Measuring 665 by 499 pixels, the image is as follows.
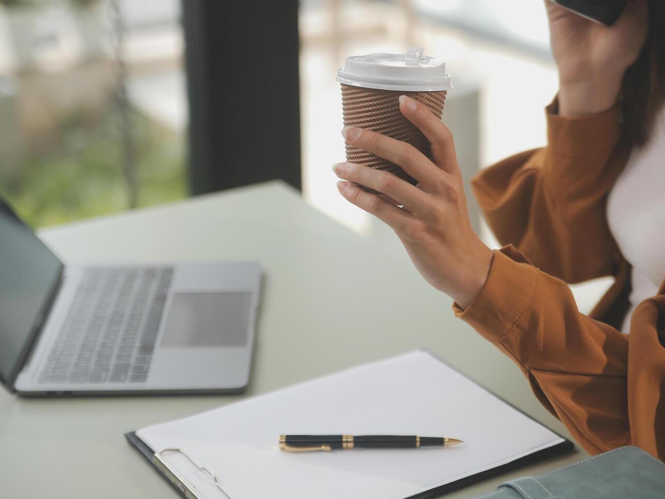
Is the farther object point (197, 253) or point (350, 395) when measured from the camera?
point (197, 253)

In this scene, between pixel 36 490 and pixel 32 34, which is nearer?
pixel 36 490

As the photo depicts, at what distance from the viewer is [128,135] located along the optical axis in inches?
93.3

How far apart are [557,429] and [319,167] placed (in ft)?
7.29

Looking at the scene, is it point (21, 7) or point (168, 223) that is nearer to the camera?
point (168, 223)

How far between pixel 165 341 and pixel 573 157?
592 millimetres

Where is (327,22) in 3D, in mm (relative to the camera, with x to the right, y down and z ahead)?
(-20, -839, 2869)

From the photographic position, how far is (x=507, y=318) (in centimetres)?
75

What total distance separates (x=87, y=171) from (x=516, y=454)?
1.89m

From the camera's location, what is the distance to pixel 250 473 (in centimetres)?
73

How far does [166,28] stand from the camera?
223 centimetres

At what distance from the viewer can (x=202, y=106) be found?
7.12 feet

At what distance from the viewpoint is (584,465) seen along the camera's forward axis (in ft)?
2.05

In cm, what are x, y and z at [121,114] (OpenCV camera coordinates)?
(-63, -41, 234)

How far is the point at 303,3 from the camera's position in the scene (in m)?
2.71

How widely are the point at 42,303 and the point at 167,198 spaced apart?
1.42m

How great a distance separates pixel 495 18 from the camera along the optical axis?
2617mm

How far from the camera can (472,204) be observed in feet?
7.73

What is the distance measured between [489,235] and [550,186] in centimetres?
155

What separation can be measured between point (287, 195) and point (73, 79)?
3.53 ft

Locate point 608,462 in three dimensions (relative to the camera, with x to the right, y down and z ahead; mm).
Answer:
(222, 172, 626)

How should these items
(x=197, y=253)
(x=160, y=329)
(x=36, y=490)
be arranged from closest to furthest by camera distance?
(x=36, y=490), (x=160, y=329), (x=197, y=253)

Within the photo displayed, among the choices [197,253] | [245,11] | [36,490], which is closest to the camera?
[36,490]
